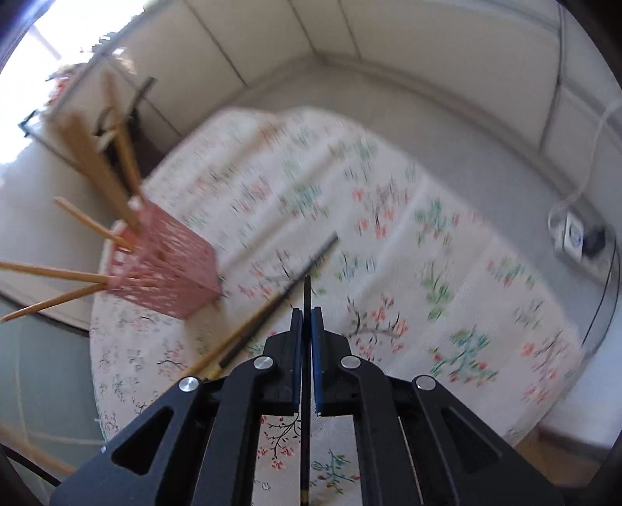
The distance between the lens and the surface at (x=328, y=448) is 13.6 cm.
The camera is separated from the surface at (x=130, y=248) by 19.6 cm.
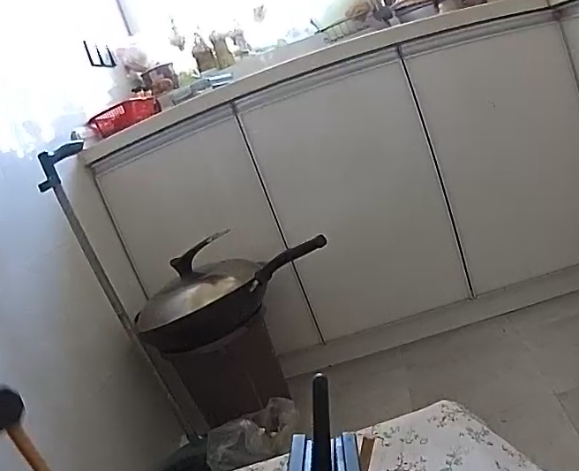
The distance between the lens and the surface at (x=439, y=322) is 135.2 cm.
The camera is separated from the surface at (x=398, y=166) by 124.9 cm.
